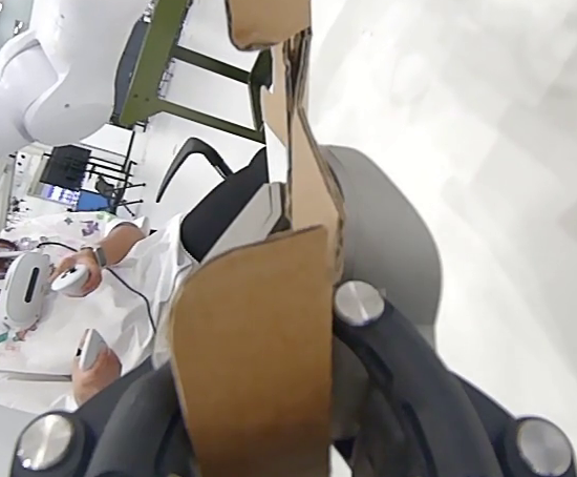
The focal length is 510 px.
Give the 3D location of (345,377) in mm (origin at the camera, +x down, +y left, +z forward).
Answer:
(23, -10, 88)

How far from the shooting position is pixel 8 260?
1.043 meters

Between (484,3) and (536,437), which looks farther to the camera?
(484,3)

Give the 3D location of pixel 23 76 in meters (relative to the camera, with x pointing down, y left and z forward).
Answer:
(-0.166, 0.269, 0.502)

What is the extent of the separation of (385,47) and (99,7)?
25.6cm

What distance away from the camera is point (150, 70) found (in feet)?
3.433

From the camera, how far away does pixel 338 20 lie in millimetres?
516

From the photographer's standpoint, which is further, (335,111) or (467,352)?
(335,111)

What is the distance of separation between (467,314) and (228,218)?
2.398ft

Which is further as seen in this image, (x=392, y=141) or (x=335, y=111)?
(x=335, y=111)

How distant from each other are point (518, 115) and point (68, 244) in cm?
99.3

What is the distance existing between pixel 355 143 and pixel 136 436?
38.7 centimetres

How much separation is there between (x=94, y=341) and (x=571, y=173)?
0.907 metres

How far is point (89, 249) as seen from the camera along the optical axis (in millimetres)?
1047

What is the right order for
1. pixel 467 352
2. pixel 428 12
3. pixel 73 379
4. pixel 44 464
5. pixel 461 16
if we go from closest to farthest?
pixel 44 464
pixel 467 352
pixel 461 16
pixel 428 12
pixel 73 379

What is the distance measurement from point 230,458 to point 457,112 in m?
0.282

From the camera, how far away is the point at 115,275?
1056 mm

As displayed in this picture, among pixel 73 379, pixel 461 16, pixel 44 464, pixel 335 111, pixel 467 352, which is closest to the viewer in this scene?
pixel 44 464

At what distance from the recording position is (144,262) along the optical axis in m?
1.062

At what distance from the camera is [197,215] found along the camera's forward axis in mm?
1030

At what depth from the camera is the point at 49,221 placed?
1.122 m

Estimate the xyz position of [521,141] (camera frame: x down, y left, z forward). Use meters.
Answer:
(-0.053, -0.126, 0.256)

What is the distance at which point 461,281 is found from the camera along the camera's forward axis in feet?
0.936
